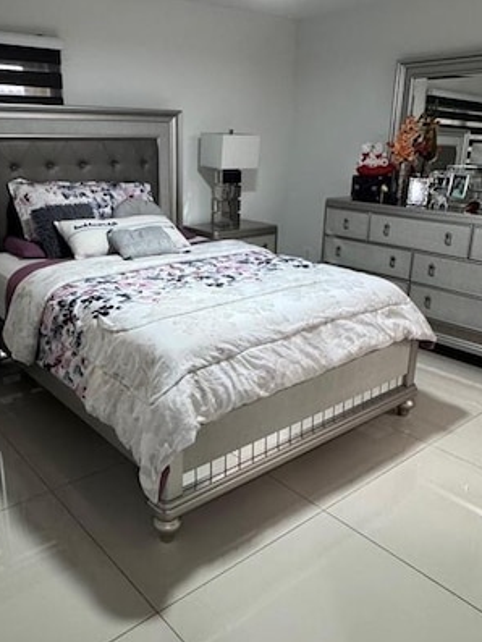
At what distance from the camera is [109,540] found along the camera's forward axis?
2.06m

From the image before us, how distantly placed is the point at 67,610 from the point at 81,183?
2552mm

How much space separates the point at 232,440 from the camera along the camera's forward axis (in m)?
2.13

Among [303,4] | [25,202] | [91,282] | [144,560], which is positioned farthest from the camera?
[303,4]

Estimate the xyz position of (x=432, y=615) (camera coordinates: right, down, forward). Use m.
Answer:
(0.58, 0.91, 1.83)

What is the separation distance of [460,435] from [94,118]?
113 inches

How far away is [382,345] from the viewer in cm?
262

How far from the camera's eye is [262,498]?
7.64 feet

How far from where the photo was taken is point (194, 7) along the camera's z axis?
13.4 feet

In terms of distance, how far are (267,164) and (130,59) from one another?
5.14 ft

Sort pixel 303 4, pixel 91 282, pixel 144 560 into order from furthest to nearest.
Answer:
pixel 303 4 > pixel 91 282 > pixel 144 560

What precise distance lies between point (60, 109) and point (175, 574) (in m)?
2.82

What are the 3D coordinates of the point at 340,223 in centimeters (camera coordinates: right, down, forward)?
(72, -73, 419)

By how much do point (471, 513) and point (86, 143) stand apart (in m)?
3.02

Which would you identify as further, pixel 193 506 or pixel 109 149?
pixel 109 149

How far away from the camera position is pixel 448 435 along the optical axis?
287 centimetres

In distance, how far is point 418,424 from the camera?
297cm

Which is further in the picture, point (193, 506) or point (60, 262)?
point (60, 262)

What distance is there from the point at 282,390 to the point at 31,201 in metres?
2.00

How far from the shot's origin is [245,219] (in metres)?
4.92

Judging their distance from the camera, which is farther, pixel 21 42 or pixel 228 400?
pixel 21 42

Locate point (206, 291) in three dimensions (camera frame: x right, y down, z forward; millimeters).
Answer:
(-164, -136, 2503)

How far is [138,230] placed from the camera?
128 inches
